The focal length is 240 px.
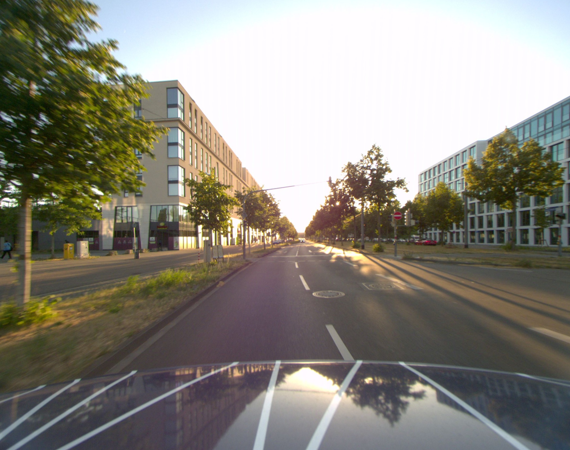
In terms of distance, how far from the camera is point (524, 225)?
4630cm

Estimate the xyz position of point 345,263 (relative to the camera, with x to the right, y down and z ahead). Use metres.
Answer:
(3.83, 2.46, 15.29)

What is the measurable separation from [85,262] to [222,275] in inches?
598

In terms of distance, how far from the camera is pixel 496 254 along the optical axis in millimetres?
19284

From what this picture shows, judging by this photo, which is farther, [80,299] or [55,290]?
[55,290]

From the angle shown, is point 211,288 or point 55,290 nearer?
point 211,288

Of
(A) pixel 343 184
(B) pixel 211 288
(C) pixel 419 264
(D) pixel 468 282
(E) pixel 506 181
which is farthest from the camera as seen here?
(A) pixel 343 184

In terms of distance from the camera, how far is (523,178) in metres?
20.2

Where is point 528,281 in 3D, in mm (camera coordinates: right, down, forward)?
(8093, 1906, 8123)

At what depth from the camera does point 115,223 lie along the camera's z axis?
119ft

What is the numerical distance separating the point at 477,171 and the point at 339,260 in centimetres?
1590

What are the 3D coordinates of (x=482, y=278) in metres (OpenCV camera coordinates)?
(7.10, 1.96, 8.77)

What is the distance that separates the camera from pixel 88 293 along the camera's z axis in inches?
319

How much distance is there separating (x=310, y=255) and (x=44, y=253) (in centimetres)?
3393

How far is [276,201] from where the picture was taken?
3343 cm

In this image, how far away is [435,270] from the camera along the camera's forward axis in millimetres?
11137

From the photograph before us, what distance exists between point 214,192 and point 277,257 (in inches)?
417

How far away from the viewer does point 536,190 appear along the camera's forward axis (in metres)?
20.6

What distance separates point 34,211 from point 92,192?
21604 millimetres

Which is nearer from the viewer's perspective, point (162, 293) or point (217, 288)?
point (162, 293)

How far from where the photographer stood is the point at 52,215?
19.9 meters

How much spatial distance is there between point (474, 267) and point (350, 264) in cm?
581

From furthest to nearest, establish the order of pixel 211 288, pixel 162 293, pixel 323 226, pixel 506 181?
pixel 323 226
pixel 506 181
pixel 211 288
pixel 162 293
